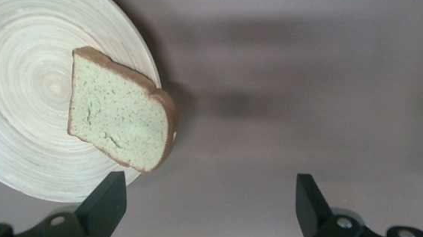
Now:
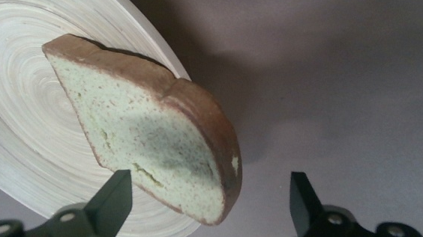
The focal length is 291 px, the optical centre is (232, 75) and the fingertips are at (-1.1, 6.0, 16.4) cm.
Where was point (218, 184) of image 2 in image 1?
[164, 143]
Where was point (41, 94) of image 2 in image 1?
[39, 76]
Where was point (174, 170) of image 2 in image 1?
[137, 135]
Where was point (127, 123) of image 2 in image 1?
[118, 105]
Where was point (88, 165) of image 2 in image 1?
[48, 135]
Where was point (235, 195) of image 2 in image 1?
[169, 153]
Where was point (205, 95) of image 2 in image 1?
[170, 98]
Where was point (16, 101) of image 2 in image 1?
[11, 76]
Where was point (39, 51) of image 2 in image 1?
[58, 49]
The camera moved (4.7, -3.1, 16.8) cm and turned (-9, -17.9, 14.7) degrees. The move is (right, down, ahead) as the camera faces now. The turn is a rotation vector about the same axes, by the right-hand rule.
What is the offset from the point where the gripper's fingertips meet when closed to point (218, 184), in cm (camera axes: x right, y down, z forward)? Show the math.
Match in image 1: (164, 143)
Lens distortion: small
Without the rotation = (164, 143) rotated by (9, 17.9, -14.7) degrees = (269, 98)
Parallax in y = 98 - 184 = -86 px
Pixels from centre = 98 - 75 = 23 px
Depth = (focal length * move down - pixels from centre * move ahead) / parallax = (291 * (-3.1) - 23 * 16.8) / (-86) = (-902.1 - 386.4) / (-86) = -1288.5 / (-86) = 15.0 cm
Right of the camera = (x - centre x) * depth / focal length = (218 - 232) * 15.0 / 291 = -0.7 cm
Down from the camera = (y - centre y) * depth / focal length = (184 - 75) * 15.0 / 291 = 5.6 cm
Offset = (right, down, depth) - fingertips = (-0.7, 5.6, 15.0) - (-1.1, 6.0, 16.4) = (0.4, -0.4, -1.4) cm
Would closing now pinch that exact spot? yes
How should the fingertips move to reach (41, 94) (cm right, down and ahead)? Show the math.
Match in image 1: (39, 76)
Lens distortion: small
Without the rotation = (39, 76) rotated by (9, 17.9, -14.7) degrees = (150, 65)
Parallax in x = 150 - 41 = 109 px
Pixels from centre = 150 - 232 = -82 px
Depth = (focal length * move right - pixels from centre * move ahead) / parallax = (291 * 4.7 - (-82) * 16.8) / 109 = (1367.7 - (-1377.6)) / 109 = 2745.3 / 109 = 25.2 cm
Right of the camera ≈ -16.8 cm
Down from the camera ≈ 1.7 cm
Offset = (right, down, depth) - fingertips = (-16.8, 1.7, 25.2) - (-1.1, 6.0, 16.4) = (-15.7, -4.3, 8.8) cm
Would closing now pinch that exact spot? no
